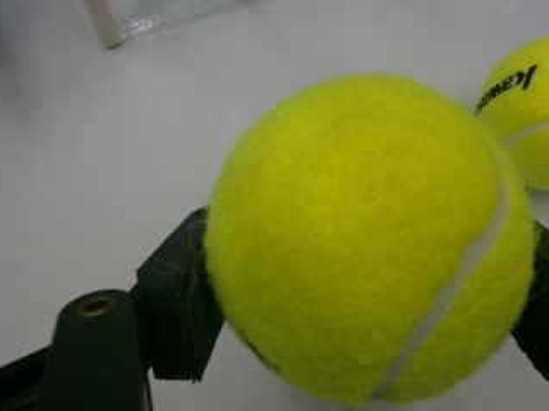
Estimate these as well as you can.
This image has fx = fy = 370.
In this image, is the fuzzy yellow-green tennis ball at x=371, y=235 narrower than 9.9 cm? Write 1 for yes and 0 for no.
1
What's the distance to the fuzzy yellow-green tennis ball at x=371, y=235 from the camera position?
From the viewpoint of this photo, the fuzzy yellow-green tennis ball at x=371, y=235 is 5.3 cm away.
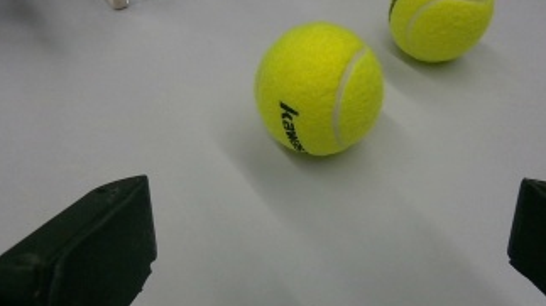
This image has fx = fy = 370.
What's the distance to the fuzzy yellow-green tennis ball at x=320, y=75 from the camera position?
From the viewpoint of this photo, the fuzzy yellow-green tennis ball at x=320, y=75 is 16.0 cm away.
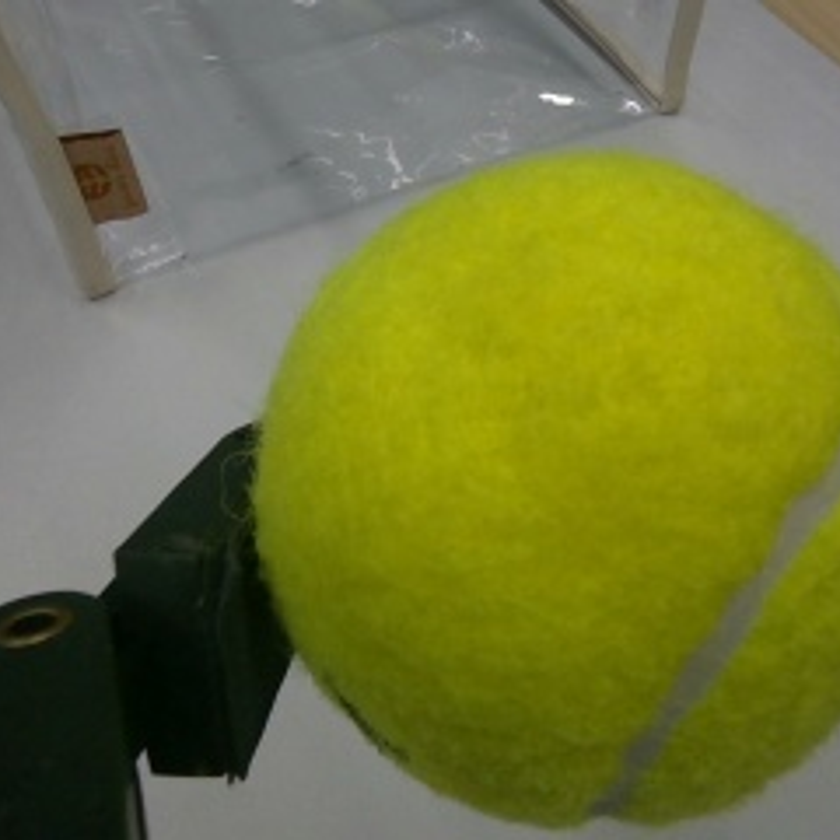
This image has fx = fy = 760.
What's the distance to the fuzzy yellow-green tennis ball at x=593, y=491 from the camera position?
From the viewpoint of this photo, the fuzzy yellow-green tennis ball at x=593, y=491 is 5.3 cm away.
